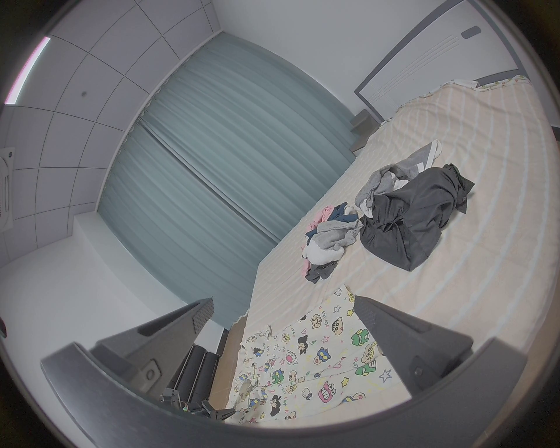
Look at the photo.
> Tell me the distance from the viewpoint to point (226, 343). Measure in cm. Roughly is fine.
The camera is 179 centimeters from point (226, 343).
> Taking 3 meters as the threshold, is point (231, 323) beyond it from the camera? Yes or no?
no
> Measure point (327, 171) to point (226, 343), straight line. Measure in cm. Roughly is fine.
Roughly 269 centimeters in a straight line.
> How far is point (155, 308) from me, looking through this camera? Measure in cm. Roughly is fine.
Roughly 142 centimeters.
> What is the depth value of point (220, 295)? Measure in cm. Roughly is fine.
Somewhere near 188 centimeters.
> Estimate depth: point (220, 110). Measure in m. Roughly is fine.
I'd estimate 1.36 meters.
